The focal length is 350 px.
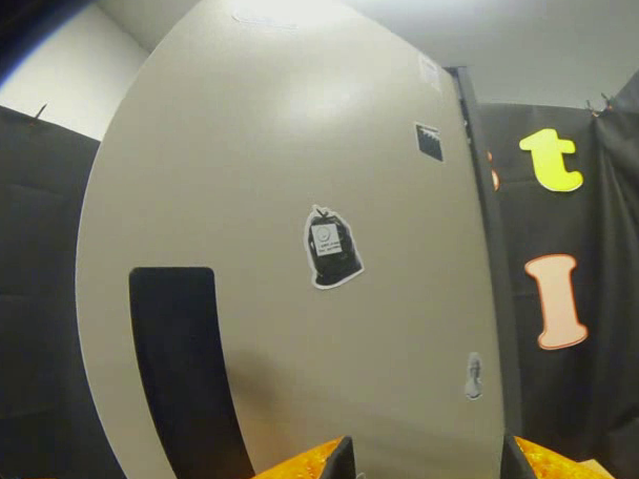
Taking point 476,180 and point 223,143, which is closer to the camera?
point 223,143

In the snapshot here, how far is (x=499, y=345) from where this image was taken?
30.2cm

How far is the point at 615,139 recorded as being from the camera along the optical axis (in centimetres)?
75.6

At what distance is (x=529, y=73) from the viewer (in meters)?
1.003

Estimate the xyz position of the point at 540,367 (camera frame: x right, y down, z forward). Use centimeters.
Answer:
(58.7, 36.8, 72.5)

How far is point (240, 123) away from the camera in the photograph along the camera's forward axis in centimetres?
18.3

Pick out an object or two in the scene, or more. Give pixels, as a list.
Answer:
- dark curved handle (183, 376)

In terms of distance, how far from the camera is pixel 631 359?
0.625 meters

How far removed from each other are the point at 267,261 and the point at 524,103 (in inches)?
47.62

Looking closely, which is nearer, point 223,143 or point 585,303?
point 223,143

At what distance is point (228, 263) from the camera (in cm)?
15.8

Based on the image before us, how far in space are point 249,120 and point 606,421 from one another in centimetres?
114.7

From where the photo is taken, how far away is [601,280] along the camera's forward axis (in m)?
0.740

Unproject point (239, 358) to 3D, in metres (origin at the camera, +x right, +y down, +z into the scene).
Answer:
(-0.038, 0.057, 0.144)

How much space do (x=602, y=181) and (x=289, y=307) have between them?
1.114 metres

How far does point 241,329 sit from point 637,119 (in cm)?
111.4

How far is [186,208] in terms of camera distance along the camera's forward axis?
0.152 meters

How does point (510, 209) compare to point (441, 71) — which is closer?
point (441, 71)
